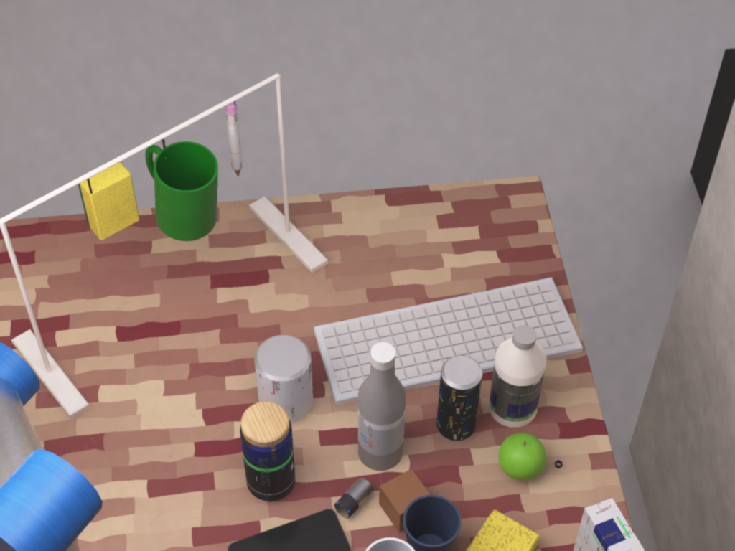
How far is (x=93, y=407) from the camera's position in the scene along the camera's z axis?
1.848 meters

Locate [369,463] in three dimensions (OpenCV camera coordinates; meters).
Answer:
(0.002, 0.247, 1.781)

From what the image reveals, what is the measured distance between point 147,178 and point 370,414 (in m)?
1.766

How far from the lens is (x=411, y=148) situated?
3.383m

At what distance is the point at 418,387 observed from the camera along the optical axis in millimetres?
1868

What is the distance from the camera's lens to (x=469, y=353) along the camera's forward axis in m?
1.889

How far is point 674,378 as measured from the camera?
8.152ft

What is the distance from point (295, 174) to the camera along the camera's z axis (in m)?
3.325

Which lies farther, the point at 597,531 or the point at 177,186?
the point at 177,186

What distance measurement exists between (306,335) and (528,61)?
1852 millimetres

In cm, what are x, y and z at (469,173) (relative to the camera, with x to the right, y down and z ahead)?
(25.2, -25.2, 333.1)

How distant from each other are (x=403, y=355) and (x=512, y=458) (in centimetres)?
23.3

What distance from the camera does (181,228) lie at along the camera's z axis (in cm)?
175.8

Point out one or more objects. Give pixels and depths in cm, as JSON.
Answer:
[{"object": "mug", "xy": [184, 173], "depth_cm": 178.8}, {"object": "can", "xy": [459, 397], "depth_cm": 173.0}]

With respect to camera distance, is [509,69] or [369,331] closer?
[369,331]

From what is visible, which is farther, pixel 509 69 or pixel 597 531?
pixel 509 69

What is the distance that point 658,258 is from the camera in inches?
124.70

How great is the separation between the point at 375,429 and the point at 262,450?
0.150 meters
